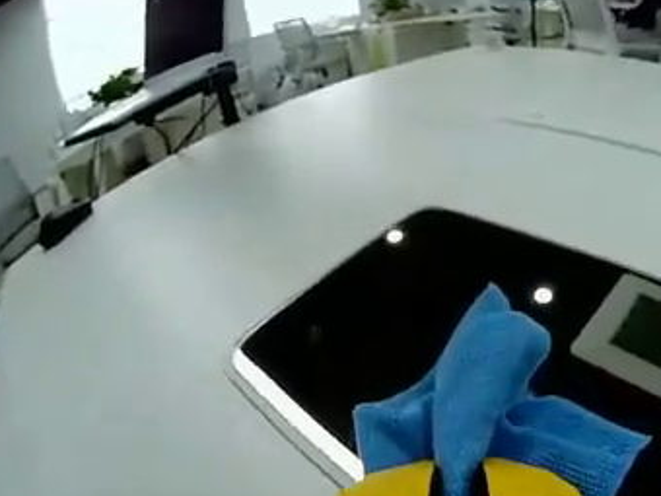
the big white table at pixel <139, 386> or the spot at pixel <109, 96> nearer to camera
The big white table at pixel <139, 386> is the nearer one.
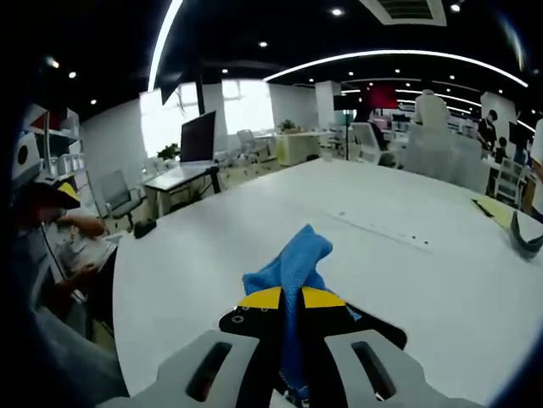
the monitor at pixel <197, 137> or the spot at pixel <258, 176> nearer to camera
The monitor at pixel <197, 137> is the nearer one.
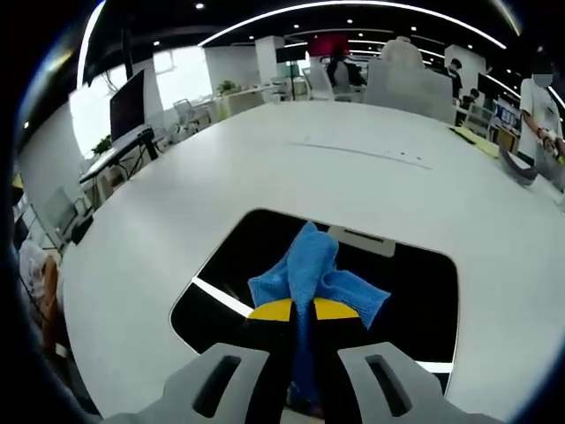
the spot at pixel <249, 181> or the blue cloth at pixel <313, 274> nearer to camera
The blue cloth at pixel <313, 274> is the nearer one.
